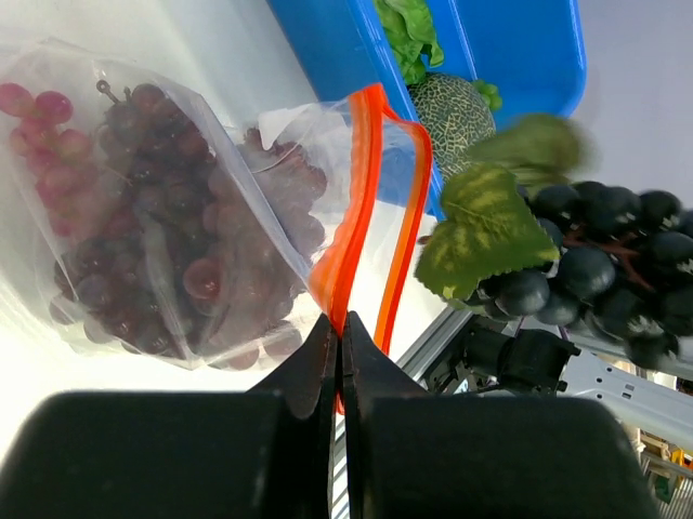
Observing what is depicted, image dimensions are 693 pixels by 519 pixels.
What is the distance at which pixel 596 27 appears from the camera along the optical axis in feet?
1.824

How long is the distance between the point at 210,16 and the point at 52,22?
108 mm

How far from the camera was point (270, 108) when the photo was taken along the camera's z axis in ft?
1.213

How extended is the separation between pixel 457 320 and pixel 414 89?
353mm

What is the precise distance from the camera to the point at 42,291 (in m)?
0.279

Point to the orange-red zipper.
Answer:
(366,184)

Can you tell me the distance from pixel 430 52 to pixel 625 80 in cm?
39.8

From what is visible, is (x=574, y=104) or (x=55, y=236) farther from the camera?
(x=574, y=104)

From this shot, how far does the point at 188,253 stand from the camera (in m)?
0.244

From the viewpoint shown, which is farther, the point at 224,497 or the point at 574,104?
the point at 574,104

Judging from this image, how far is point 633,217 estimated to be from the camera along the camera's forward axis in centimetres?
16.0

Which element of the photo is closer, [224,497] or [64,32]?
[224,497]

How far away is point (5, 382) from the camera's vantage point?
27.5cm

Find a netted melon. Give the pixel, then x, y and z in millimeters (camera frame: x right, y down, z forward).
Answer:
(455, 108), at (92, -133, 361)

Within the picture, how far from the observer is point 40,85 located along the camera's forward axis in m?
0.263

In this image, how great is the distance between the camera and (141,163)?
256 millimetres

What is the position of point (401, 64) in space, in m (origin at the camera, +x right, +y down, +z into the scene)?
(0.043, -0.160, 0.337)

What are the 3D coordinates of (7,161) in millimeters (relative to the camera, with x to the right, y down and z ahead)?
(-209, -62, 256)

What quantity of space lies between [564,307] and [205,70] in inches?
12.08
